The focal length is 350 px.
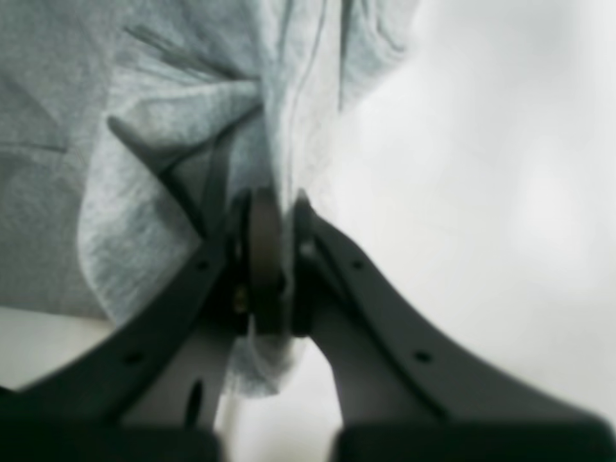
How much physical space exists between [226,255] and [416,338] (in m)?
0.047

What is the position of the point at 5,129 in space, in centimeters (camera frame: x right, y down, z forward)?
(-15.6, -5.2, 16.9)

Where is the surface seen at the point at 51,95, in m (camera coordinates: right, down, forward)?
(-0.127, -0.067, 0.164)

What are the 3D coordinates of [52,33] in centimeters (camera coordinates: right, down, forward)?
(-12.4, -9.6, 16.1)

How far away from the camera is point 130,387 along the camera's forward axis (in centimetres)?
5.1

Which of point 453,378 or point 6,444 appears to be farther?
point 453,378

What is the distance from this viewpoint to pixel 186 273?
80 mm

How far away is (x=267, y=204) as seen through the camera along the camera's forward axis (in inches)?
4.04

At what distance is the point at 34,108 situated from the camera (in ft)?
0.546

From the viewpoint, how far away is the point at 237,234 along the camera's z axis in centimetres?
9.5

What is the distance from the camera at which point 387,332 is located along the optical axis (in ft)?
0.213

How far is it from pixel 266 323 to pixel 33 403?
0.195 feet

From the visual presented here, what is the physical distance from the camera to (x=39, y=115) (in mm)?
166

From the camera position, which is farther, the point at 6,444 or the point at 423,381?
the point at 423,381

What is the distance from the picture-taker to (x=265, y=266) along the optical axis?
9.2 centimetres

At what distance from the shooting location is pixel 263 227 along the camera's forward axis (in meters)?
0.094
